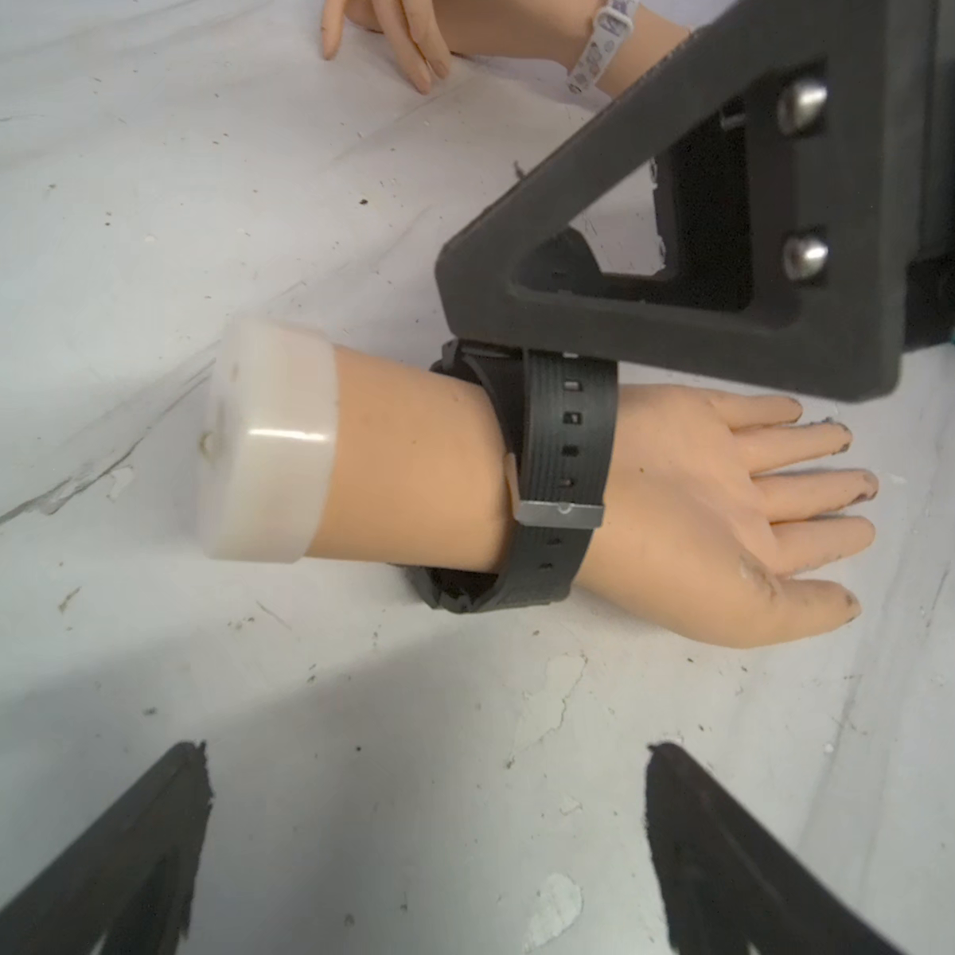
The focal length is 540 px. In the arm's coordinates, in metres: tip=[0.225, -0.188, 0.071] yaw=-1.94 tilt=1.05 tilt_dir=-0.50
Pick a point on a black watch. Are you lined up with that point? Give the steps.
Black watch: pixel (553, 392)
Where the gripper would land if lowered straight down: (385, 794)
Offset right in the image ≈ 0.021 m
Offset up in the image ≈ 0.066 m
Image right, in the arm's axes = (cos(yaw), sin(yaw)) = (cos(-1.94), sin(-1.94)) = (-0.361, -0.933)
Image up, in the arm's axes = (-sin(yaw), cos(yaw)) = (0.933, -0.361)
Move = offset right × image right + offset up × image up = 0.021 × (-0.361, -0.933) + 0.066 × (0.933, -0.361) = (0.054, -0.043) m
New position = tip + move = (0.225, -0.188) + (0.054, -0.043) = (0.279, -0.231) m
Length of the move = √(0.054² + (-0.043)²) = 0.069 m
Lined up (within 0.02 m)? 0.069 ≥ 0.02, so no
